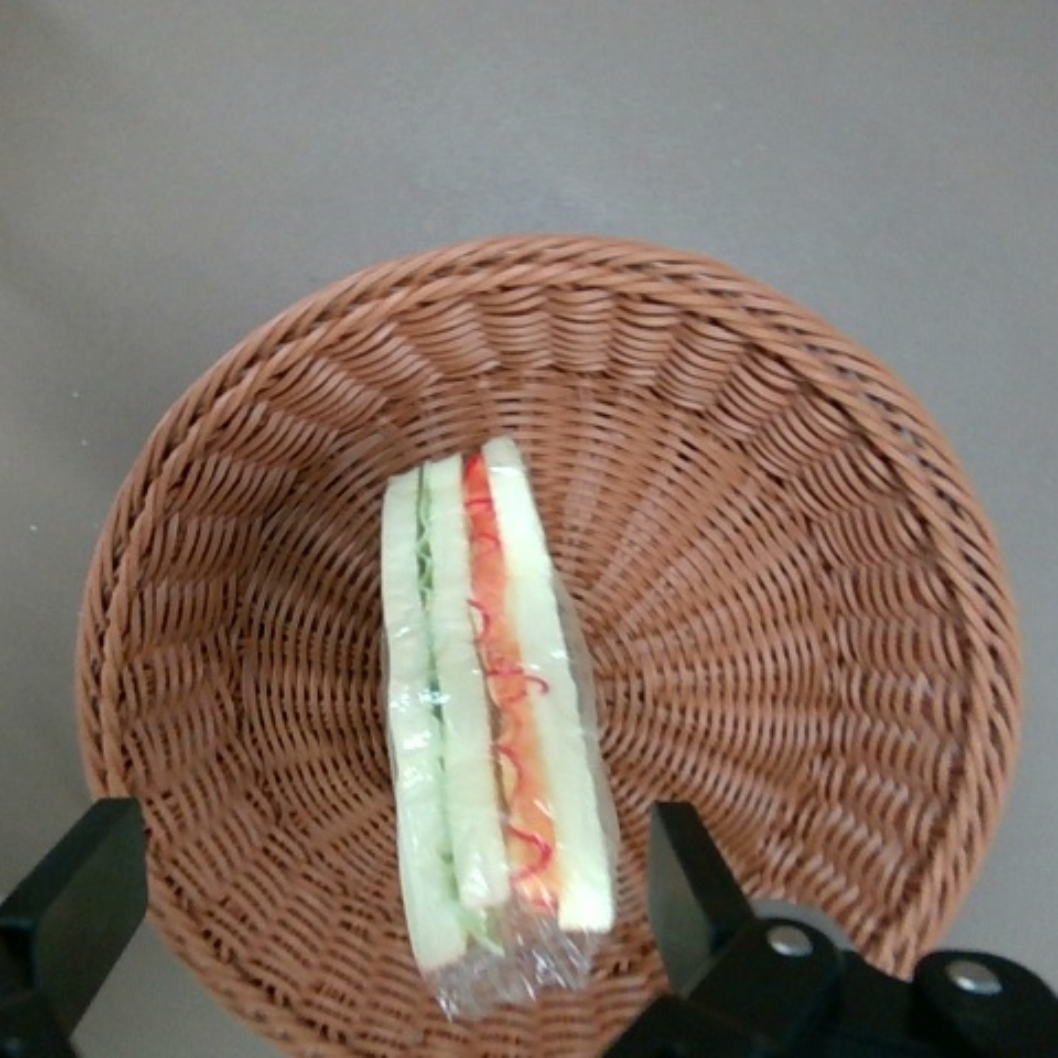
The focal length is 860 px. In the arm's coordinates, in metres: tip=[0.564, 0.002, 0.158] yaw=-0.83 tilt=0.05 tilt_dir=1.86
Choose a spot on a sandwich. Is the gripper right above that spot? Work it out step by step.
Sandwich: at (490, 726)
Spot straight below the gripper: (430, 700)
Gap right in the image ≈ 0.016 m
Gap up in the image ≈ -0.005 m
Image right, in the arm's axes = (cos(yaw), sin(yaw)) = (cos(-0.83), sin(-0.83)) = (0.675, -0.738)
Image up, in the arm's axes = (-sin(yaw), cos(yaw)) = (0.738, 0.675)
Move = gap right × image right + gap up × image up = 0.016 × (0.675, -0.738) + (-0.005) × (0.738, 0.675) = (0.007, -0.015) m
Goal = tip + move = (0.564, 0.002) + (0.007, -0.015) = (0.571, -0.013) m
Distance to move = √(0.007² + (-0.015)²) = 0.017 m
Lined up (within 0.02 m)? 0.017 < 0.02, so yes
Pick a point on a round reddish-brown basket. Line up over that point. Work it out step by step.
Round reddish-brown basket: at (792, 574)
Spot straight below the gripper: (430, 700)
Gap right in the image ≈ 0.120 m
Gap up in the image ≈ 0.020 m
Image right, in the arm's axes = (cos(yaw), sin(yaw)) = (cos(-0.83), sin(-0.83)) = (0.675, -0.738)
Image up, in the arm's axes = (-sin(yaw), cos(yaw)) = (0.738, 0.675)
Move = gap right × image right + gap up × image up = 0.120 × (0.675, -0.738) + 0.020 × (0.738, 0.675) = (0.096, -0.075) m
Goal = tip + move = (0.564, 0.002) + (0.096, -0.075) = (0.660, -0.073) m
Distance to move = √(0.096² + (-0.075)²) = 0.122 m
Lined up to begin with (within 0.02 m)? 0.122 ≥ 0.02, so no
